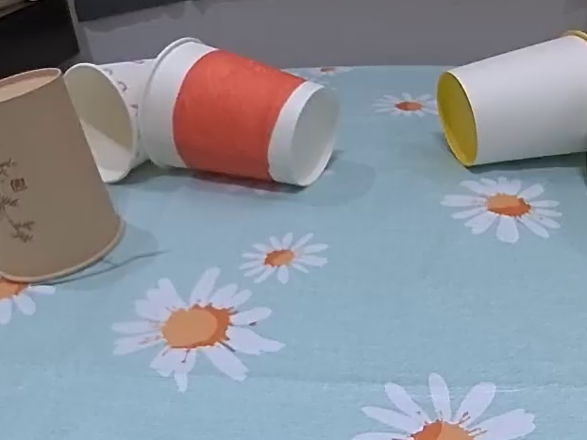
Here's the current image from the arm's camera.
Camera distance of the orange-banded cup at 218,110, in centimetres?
28.1cm
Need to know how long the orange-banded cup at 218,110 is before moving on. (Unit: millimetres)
104mm
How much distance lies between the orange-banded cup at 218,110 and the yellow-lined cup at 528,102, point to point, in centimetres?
15.9cm
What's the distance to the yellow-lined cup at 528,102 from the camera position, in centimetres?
25.4cm
